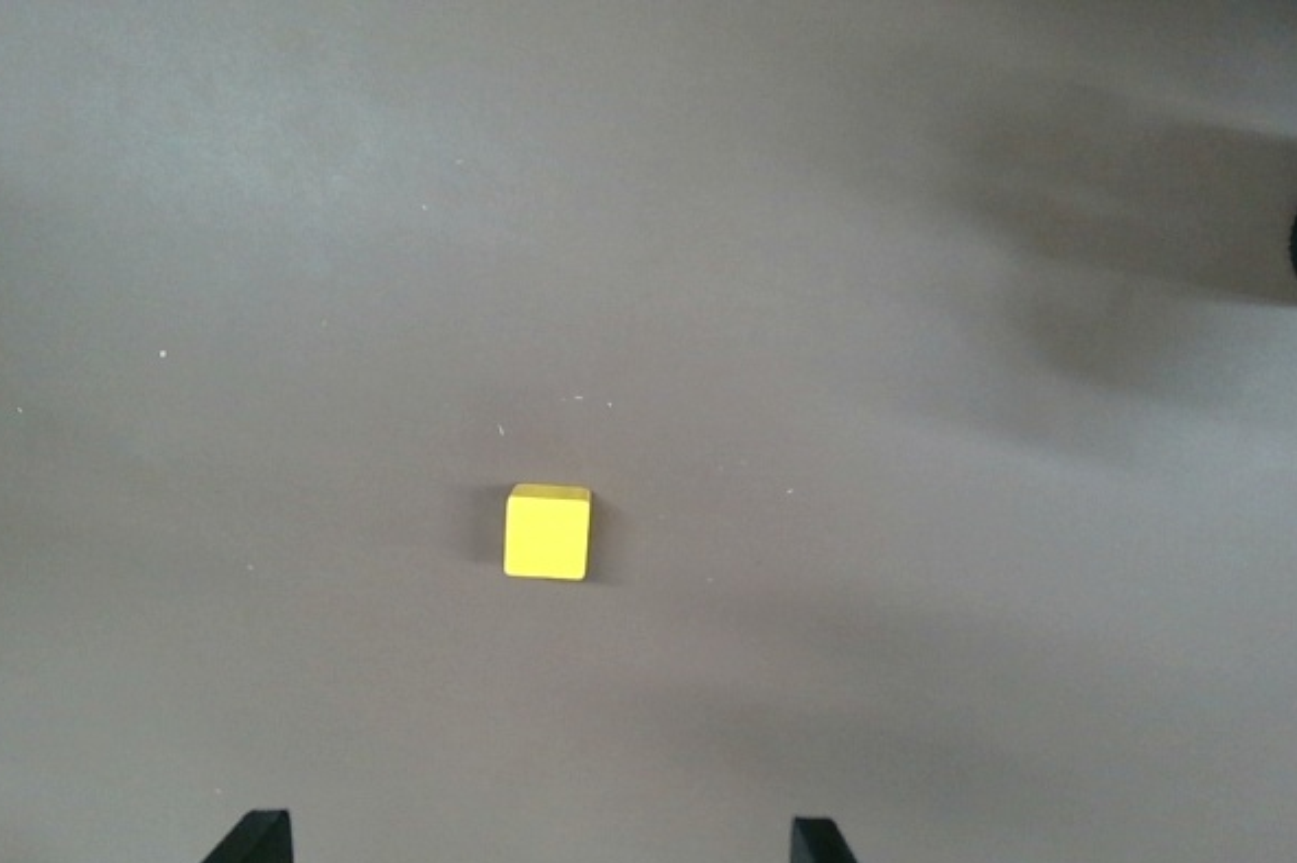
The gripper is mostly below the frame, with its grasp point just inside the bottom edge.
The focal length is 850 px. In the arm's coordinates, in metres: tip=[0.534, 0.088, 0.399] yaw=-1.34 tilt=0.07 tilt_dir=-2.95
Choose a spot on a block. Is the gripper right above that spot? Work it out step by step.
Block: pixel (548, 515)
Going straight down, the gripper lands at: (583, 516)
Gap right in the picture ≈ -0.020 m
Gap up in the picture ≈ 0.001 m
Picture right, in the arm's axes = (cos(yaw), sin(yaw)) = (cos(-1.34), sin(-1.34)) = (0.229, -0.973)
Picture up, in the arm's axes = (-sin(yaw), cos(yaw)) = (0.973, 0.229)
Move = gap right × picture right + gap up × picture up = -0.020 × (0.229, -0.973) + 0.001 × (0.973, 0.229) = (-0.004, 0.020) m
Target = tip + move = (0.534, 0.088) + (-0.004, 0.020) = (0.530, 0.108) m
Distance to move = √((-0.004)² + 0.020²) = 0.02040 m
Lined up (within 0.02 m)? 0.02040 ≥ 0.02, so no
